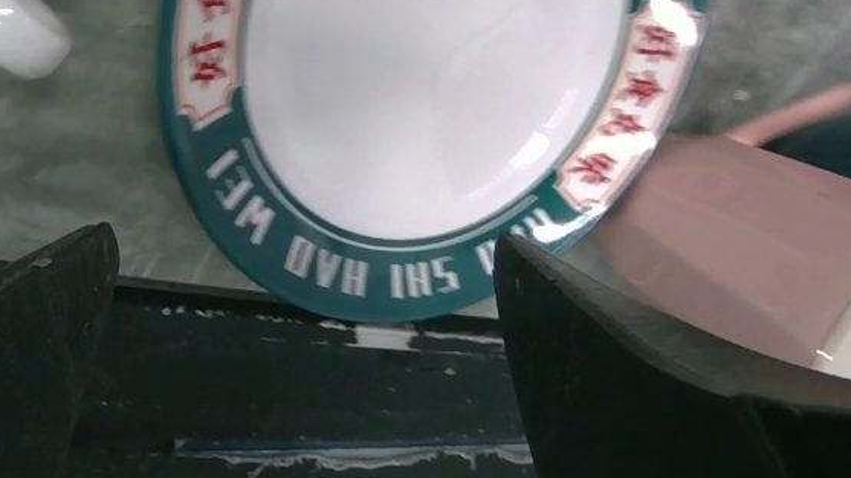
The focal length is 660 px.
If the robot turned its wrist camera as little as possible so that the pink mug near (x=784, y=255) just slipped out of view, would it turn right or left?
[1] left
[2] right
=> [1]
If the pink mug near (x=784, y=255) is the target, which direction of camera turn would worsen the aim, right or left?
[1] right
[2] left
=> [2]
